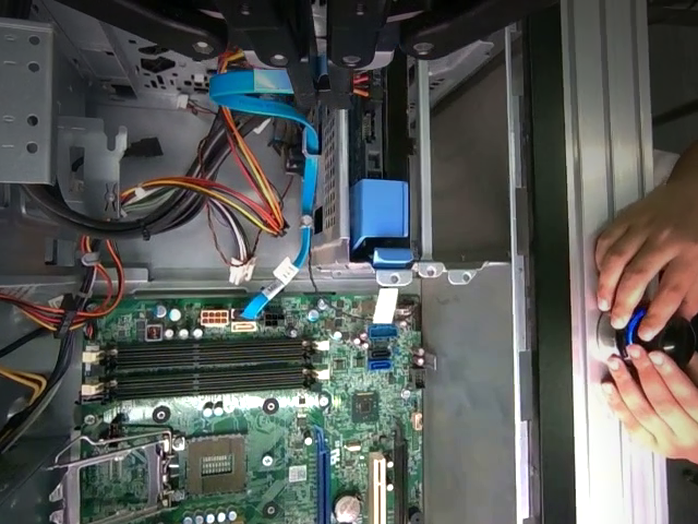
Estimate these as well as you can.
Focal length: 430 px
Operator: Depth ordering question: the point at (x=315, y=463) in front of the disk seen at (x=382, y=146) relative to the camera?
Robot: no
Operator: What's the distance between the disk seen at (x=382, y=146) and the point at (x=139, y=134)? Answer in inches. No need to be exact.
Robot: 8 inches
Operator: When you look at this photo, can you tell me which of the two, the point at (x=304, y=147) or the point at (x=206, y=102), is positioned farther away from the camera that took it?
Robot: the point at (x=206, y=102)
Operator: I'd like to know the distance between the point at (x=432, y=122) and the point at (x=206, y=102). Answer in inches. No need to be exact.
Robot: 7 inches
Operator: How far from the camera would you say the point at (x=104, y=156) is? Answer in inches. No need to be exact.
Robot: 10 inches
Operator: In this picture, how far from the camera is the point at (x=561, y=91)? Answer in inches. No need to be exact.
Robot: 8 inches
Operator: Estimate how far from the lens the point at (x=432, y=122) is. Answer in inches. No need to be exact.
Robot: 13 inches
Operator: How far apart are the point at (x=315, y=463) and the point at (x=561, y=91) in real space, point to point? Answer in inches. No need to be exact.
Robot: 11 inches
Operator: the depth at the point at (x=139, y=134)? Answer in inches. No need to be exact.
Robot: 12 inches
